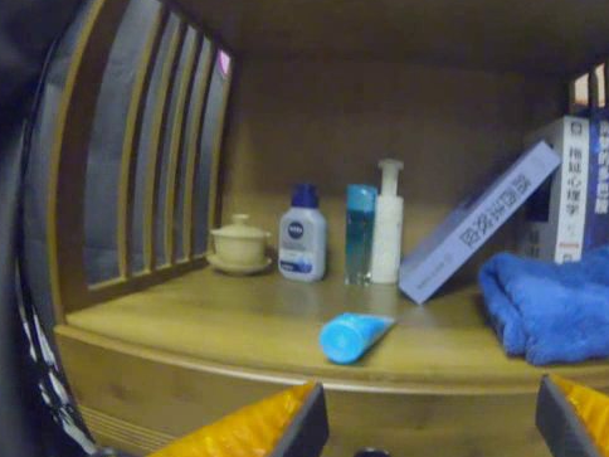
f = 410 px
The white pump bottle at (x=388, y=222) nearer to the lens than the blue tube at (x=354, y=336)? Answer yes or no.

No

